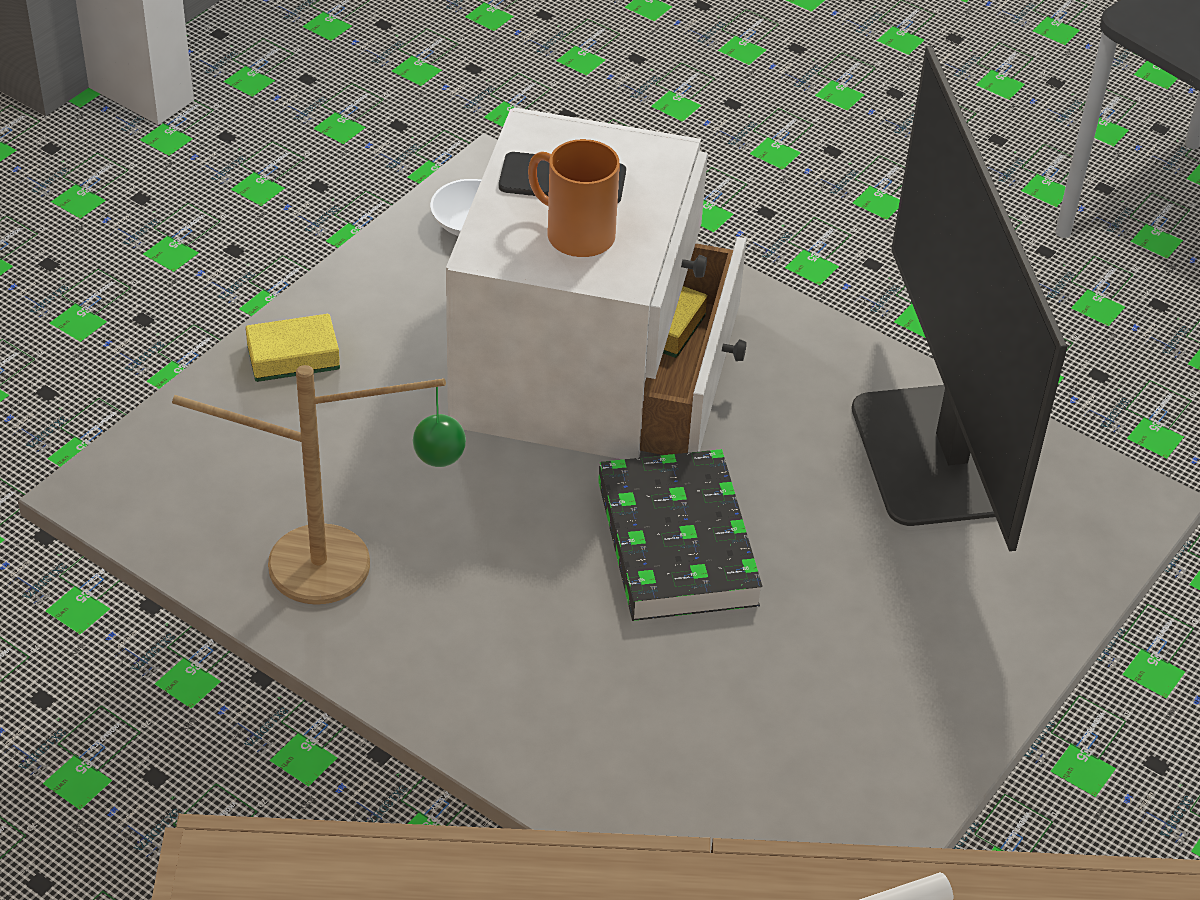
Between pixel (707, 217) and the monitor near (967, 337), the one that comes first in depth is the monitor near (967, 337).
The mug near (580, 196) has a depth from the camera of 2.6 metres.
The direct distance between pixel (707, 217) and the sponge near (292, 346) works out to 1.4 metres.
